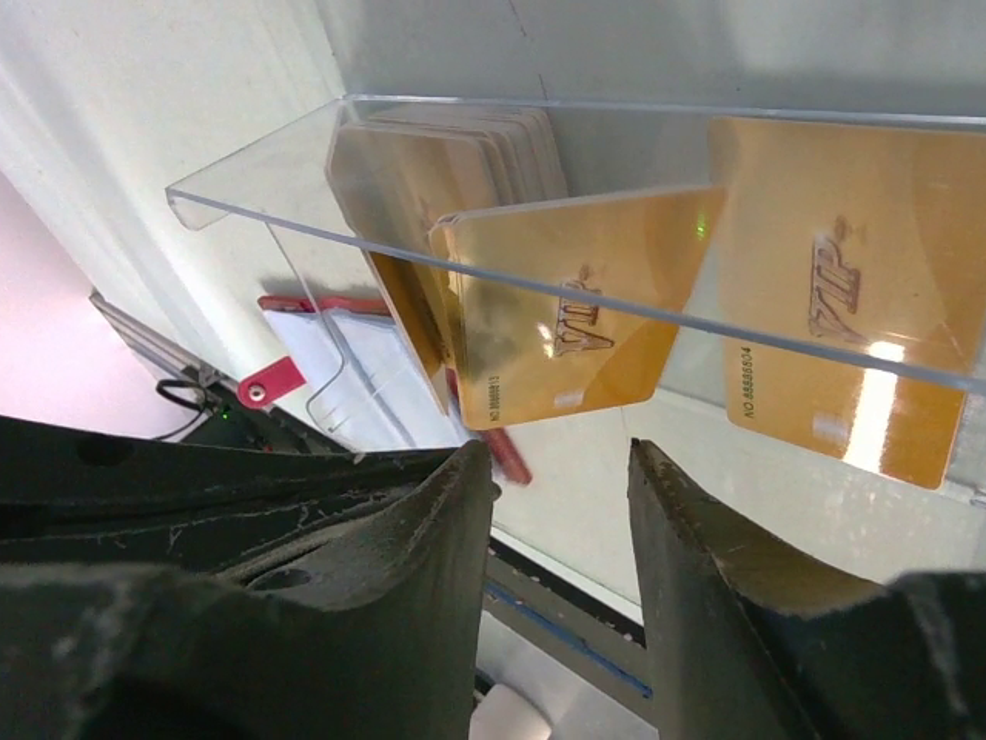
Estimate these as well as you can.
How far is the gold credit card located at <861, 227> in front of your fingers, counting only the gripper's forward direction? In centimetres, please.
1.8 cm
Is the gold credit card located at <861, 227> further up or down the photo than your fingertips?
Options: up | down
up
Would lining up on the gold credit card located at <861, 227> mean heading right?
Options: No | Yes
Yes
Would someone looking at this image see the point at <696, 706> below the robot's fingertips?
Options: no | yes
yes
